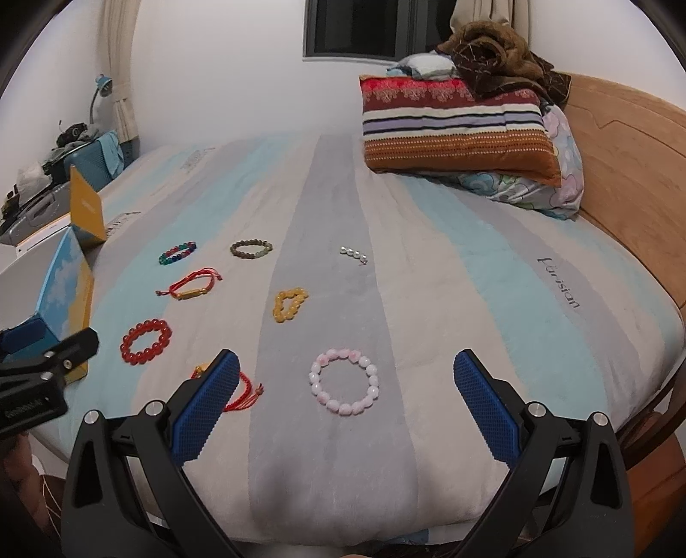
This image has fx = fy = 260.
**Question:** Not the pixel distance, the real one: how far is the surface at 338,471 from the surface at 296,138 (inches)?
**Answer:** 47.5 in

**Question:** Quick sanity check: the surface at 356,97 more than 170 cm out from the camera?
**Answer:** No

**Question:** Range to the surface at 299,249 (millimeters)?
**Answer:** 423 mm

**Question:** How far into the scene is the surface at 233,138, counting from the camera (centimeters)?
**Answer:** 109.3 cm

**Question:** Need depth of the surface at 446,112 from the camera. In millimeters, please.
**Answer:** 688 mm

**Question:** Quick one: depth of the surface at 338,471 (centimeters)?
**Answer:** 17.9 cm

